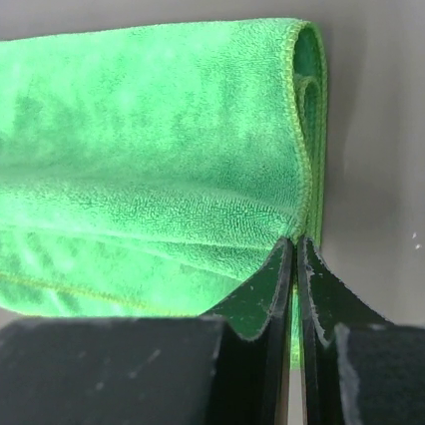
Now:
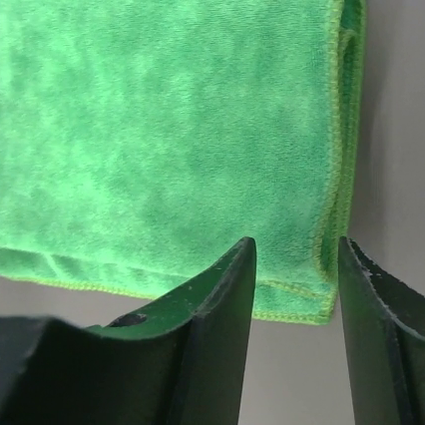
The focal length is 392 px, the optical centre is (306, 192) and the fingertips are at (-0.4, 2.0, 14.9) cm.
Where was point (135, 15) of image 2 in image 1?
[121, 57]
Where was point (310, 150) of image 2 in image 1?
[281, 170]
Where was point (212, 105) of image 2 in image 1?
[191, 135]
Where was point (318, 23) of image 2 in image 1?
[274, 52]
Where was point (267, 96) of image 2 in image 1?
[236, 124]
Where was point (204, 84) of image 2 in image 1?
[180, 116]
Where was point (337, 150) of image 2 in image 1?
[307, 168]
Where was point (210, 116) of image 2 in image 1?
[189, 145]
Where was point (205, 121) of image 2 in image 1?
[185, 149]
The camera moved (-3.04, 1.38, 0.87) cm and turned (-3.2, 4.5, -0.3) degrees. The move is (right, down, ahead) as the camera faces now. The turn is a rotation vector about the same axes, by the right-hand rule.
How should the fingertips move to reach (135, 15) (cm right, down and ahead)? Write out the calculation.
In image 1: (121, 57)
Lens distortion: small
Corrected for the turn = (121, 57) rotated by (3.2, -4.5, 0.3) degrees = (78, 25)
Parallax in x = 78 - 135 = -57 px
Pixels from centre = 78 - 306 = -228 px
Depth = (focal length * move right - pixels from centre * move ahead) / parallax = (392 * (-3.04) - (-228) * 0.87) / (-57) = (-1191.68 - (-198.36)) / (-57) = -993.32 / (-57) = 17.4 cm
Right of the camera ~ -7.7 cm
Down from the camera ~ -8.0 cm
Offset = (right, down, depth) - fingertips = (-7.7, -8.0, 17.4) - (-0.4, 2.0, 14.9) = (-7.3, -10.0, 2.5) cm
Between the fingers? no
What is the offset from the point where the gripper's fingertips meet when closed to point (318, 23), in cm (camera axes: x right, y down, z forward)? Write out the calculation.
In image 1: (274, 52)
Lens distortion: small
Corrected for the turn = (274, 52) rotated by (3.2, -4.5, 0.3) degrees = (242, 25)
Parallax in x = 242 - 318 = -76 px
Pixels from centre = 242 - 306 = -64 px
Depth = (focal length * move right - pixels from centre * move ahead) / parallax = (392 * (-3.04) - (-64) * 0.87) / (-76) = (-1191.68 - (-55.68)) / (-76) = -1136 / (-76) = 14.9 cm
Right of the camera = (x - centre x) * depth / focal length = (318 - 306) * 14.9 / 392 = 0.5 cm
Down from the camera = (y - centre y) * depth / focal length = (23 - 192) * 14.9 / 392 = -6.4 cm
Offset = (right, down, depth) - fingertips = (0.5, -6.4, 14.9) - (-0.4, 2.0, 14.9) = (0.9, -8.4, 0.0) cm
Between the fingers? no
